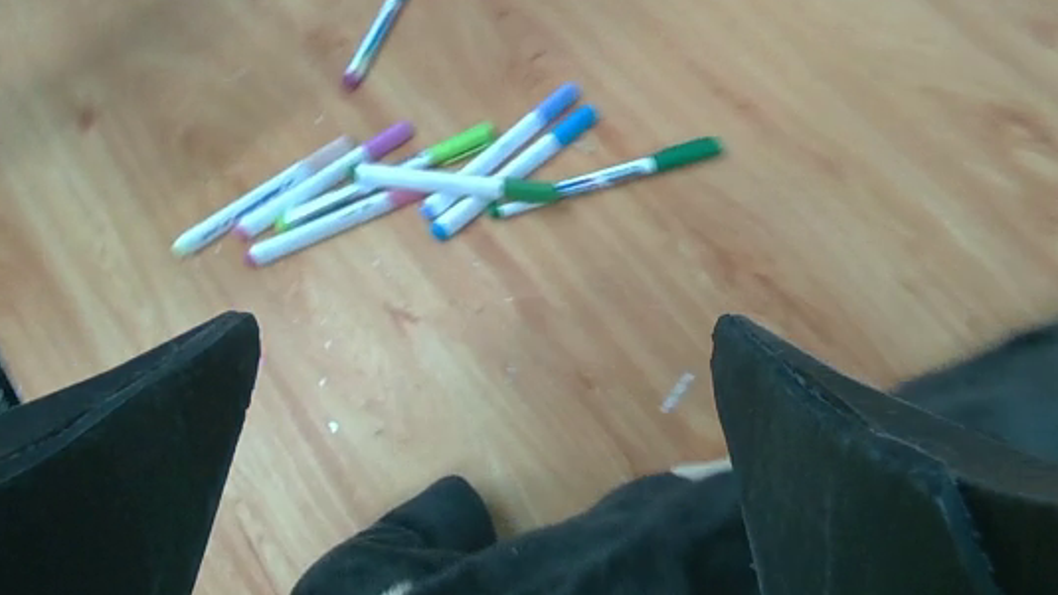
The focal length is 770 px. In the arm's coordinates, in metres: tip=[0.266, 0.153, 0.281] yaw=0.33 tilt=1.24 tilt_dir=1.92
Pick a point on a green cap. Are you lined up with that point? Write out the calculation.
Green cap: at (473, 139)
Going straight down, the gripper lands at: (533, 459)
Error right in the image ≈ -0.035 m
Error up in the image ≈ 0.187 m
Image right, in the arm's axes = (cos(yaw), sin(yaw)) = (cos(0.33), sin(0.33)) = (0.946, 0.324)
Image up, in the arm's axes = (-sin(yaw), cos(yaw)) = (-0.324, 0.946)
Move = error right × image right + error up × image up = -0.035 × (0.946, 0.324) + 0.187 × (-0.324, 0.946) = (-0.094, 0.166) m
Target = tip + move = (0.266, 0.153) + (-0.094, 0.166) = (0.172, 0.319) m
Distance to move = √((-0.094)² + 0.166²) = 0.191 m
Lined up (within 0.02 m)? 0.191 ≥ 0.02, so no
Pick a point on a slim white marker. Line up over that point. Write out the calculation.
Slim white marker: at (218, 224)
Going straight down, the gripper lands at: (533, 459)
Error right in the image ≈ -0.190 m
Error up in the image ≈ 0.137 m
Image right, in the arm's axes = (cos(yaw), sin(yaw)) = (cos(0.33), sin(0.33)) = (0.946, 0.324)
Image up, in the arm's axes = (-sin(yaw), cos(yaw)) = (-0.324, 0.946)
Move = error right × image right + error up × image up = -0.190 × (0.946, 0.324) + 0.137 × (-0.324, 0.946) = (-0.224, 0.068) m
Target = tip + move = (0.266, 0.153) + (-0.224, 0.068) = (0.042, 0.221) m
Distance to move = √((-0.224)² + 0.068²) = 0.234 m
Lined up before the move (within 0.02 m)? 0.234 ≥ 0.02, so no
